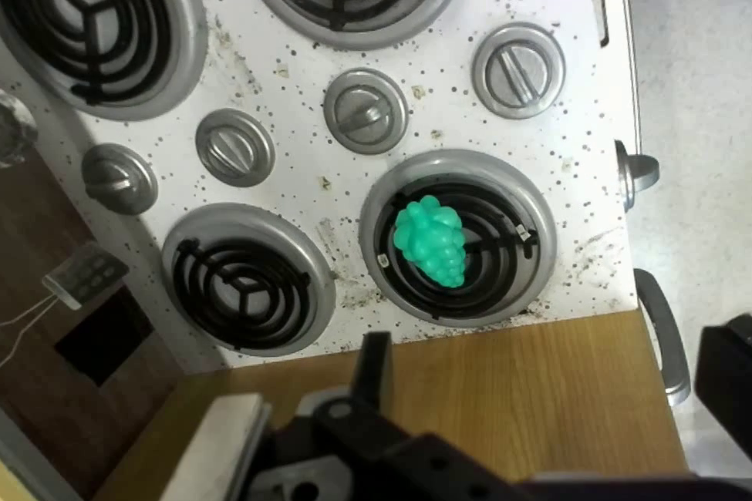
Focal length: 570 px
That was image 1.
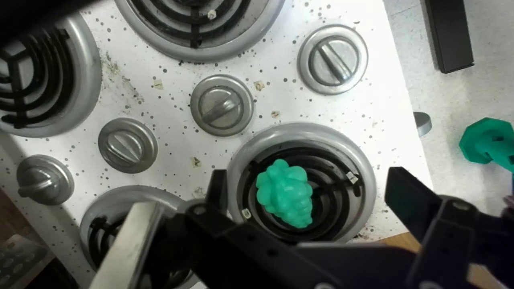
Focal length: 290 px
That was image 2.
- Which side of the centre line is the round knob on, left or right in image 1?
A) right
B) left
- A
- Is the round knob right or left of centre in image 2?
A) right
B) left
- B
